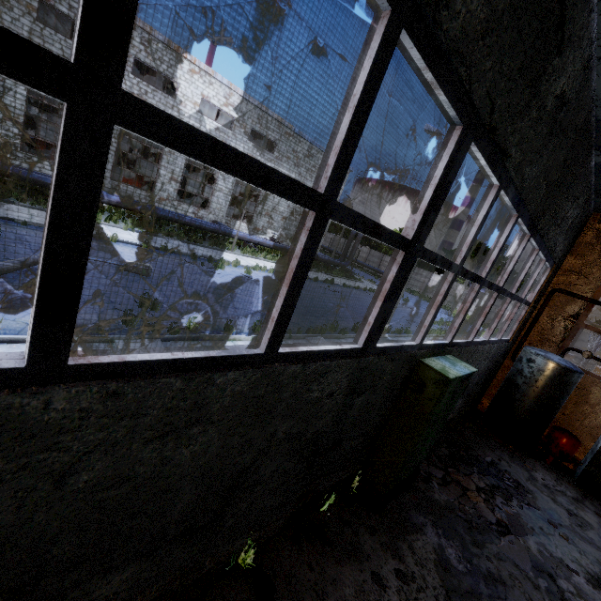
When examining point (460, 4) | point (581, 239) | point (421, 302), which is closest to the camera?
point (460, 4)

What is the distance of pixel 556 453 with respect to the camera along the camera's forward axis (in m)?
8.16

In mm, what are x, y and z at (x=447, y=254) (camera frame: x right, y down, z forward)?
(21076, -6666, 43094)

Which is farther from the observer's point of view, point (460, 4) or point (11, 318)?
point (11, 318)

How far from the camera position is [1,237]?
9.55 meters

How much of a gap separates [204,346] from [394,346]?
251cm

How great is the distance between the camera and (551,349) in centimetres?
910

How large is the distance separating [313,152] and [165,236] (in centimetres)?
1837

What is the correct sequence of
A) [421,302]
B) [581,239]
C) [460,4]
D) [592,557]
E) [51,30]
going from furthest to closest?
[421,302]
[51,30]
[581,239]
[592,557]
[460,4]

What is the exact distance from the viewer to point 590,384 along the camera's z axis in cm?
847

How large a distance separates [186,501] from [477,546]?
502cm

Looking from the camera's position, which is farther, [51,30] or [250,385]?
[51,30]

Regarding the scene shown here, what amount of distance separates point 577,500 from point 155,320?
1129 cm

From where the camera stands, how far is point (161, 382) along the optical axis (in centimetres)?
172

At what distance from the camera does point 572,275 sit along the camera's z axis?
8.91m

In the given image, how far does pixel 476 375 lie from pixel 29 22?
26.0 metres

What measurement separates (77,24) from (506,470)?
9778 mm

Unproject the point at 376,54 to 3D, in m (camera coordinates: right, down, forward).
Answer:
(0.44, -1.43, 1.76)

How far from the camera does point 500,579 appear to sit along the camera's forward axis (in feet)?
14.3

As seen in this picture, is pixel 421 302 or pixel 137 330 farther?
pixel 421 302

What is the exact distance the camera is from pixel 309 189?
1859 mm

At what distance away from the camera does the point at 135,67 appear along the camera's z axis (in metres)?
28.0

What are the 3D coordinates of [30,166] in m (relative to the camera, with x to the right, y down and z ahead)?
(-15.99, -7.93, 17.80)
